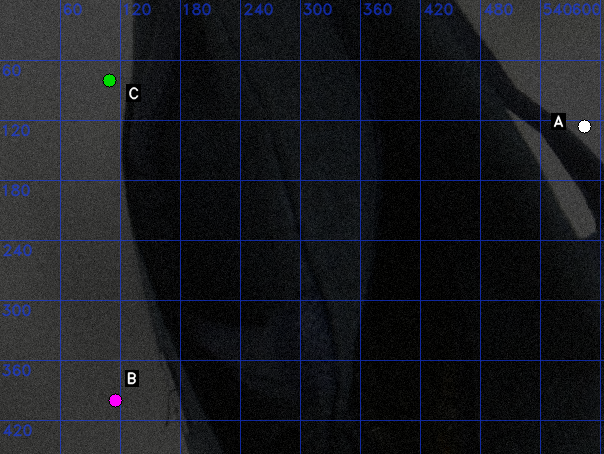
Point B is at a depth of 0.287 meters.
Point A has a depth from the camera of 0.407 meters.
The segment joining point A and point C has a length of 0.404 meters.
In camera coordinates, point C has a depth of 0.379 meters.
